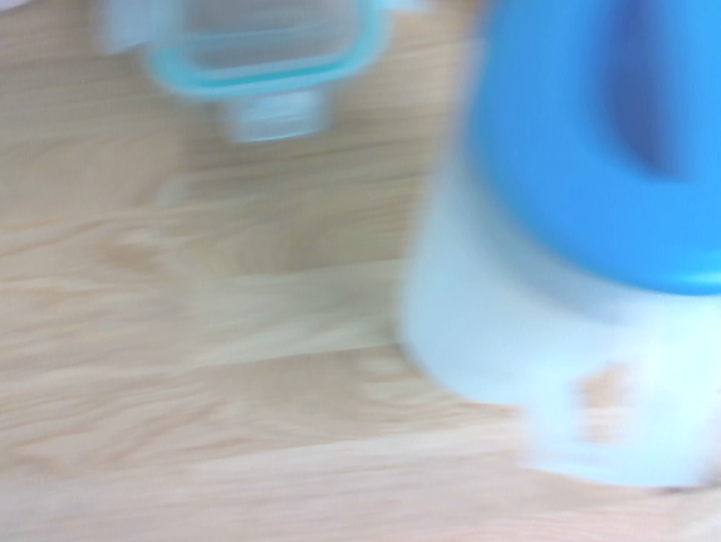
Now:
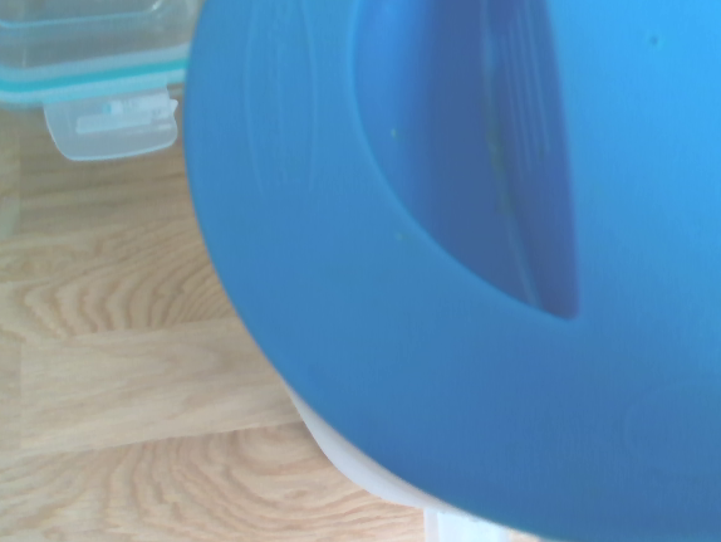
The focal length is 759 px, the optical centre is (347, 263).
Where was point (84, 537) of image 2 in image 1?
[239, 424]
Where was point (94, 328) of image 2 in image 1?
[244, 272]
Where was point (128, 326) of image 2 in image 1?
[269, 271]
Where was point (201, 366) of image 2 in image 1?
[324, 303]
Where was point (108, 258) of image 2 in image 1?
[253, 220]
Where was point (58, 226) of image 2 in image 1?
[214, 195]
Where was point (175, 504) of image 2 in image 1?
[306, 403]
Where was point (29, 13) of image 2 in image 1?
[208, 32]
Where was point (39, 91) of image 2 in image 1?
[222, 90]
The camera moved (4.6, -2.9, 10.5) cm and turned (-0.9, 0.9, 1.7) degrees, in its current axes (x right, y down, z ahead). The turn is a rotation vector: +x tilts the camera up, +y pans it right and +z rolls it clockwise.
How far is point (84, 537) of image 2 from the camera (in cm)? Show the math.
Same point in image 1: (239, 424)
Lens distortion: small
Without the rotation = (239, 424) rotated by (0.9, -0.9, -1.7) degrees = (232, 415)
Shift in x = 232 − 84 = 148 px
Pixels from centre = 232 − 347 = -115 px
Depth = (focal length × move right − pixels from centre × move ahead) ÷ shift = (759 × 4.6 − (-115) × 10.5) ÷ 148 = (3491.4 − (-1207.5)) ÷ 148 = 4698.9 ÷ 148 = 31.7 cm
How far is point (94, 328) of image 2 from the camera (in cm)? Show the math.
Same point in image 1: (244, 272)
Lens distortion: small
Without the rotation = (244, 272) rotated by (0.9, -0.9, -1.7) degrees = (232, 263)
Shift in x = 232 − 94 = 138 px
Pixels from centre = 232 − 347 = -115 px
Depth = (focal length × move right − pixels from centre × move ahead) ÷ shift = (759 × 4.6 − (-115) × 10.5) ÷ 138 = (3491.4 − (-1207.5)) ÷ 138 = 4698.9 ÷ 138 = 34.0 cm
